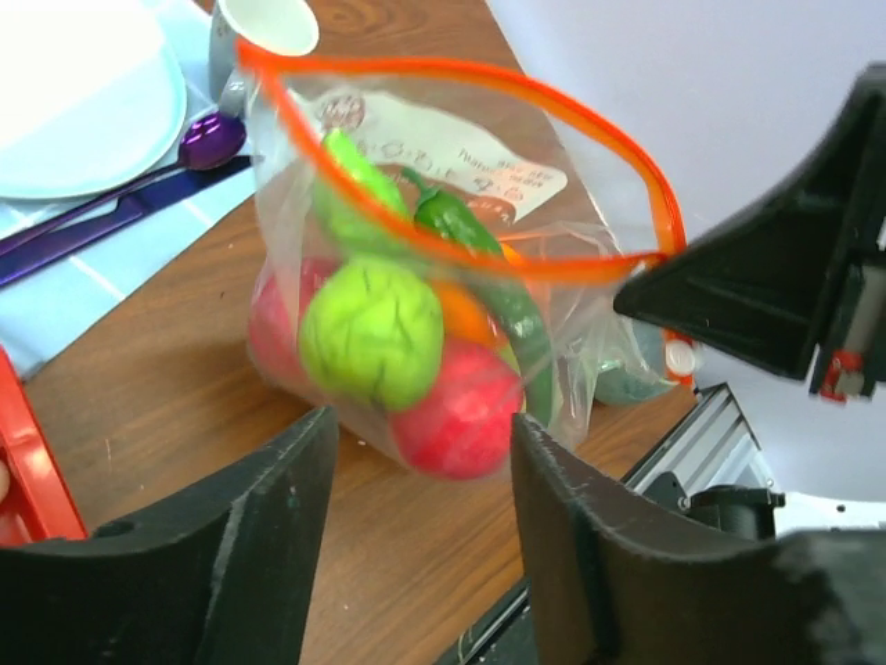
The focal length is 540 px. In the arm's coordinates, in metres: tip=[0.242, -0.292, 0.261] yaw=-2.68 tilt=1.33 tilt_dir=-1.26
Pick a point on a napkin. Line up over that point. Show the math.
Napkin: pixel (57, 304)
Where the gripper would land: (224, 518)
Offset right in the picture ≈ -0.118 m
Offset up in the picture ≈ 0.113 m
Picture right, in the arm's axes = (cos(yaw), sin(yaw)) = (cos(-2.68), sin(-2.68)) = (-0.895, -0.445)
Picture up, in the arm's axes = (-sin(yaw), cos(yaw)) = (0.445, -0.895)
Move = offset right · picture right + offset up · picture up = -0.118 · (-0.895, -0.445) + 0.113 · (0.445, -0.895) = (0.156, -0.049) m
New position = tip + move = (0.242, -0.292) + (0.156, -0.049) = (0.398, -0.341) m
Distance to move = √(0.156² + (-0.049)²) = 0.164 m
Lined up already (within 0.02 m)? 0.164 ≥ 0.02, so no
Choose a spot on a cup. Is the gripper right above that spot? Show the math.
Cup: pixel (281, 27)
Where the gripper would land: (224, 518)
Offset right in the picture ≈ -0.038 m, after correcting for the viewing angle (in raw pixels, the point is right of the landing spot)
Offset up in the picture ≈ 0.326 m
Picture right, in the arm's axes = (cos(yaw), sin(yaw)) = (cos(-2.68), sin(-2.68)) = (-0.895, -0.445)
Picture up, in the arm's axes = (-sin(yaw), cos(yaw)) = (0.445, -0.895)
Move = offset right · picture right + offset up · picture up = -0.038 · (-0.895, -0.445) + 0.326 · (0.445, -0.895) = (0.179, -0.275) m
New position = tip + move = (0.242, -0.292) + (0.179, -0.275) = (0.421, -0.567) m
Distance to move = √(0.179² + (-0.275)²) = 0.328 m
Lined up (within 0.02 m)? 0.328 ≥ 0.02, so no
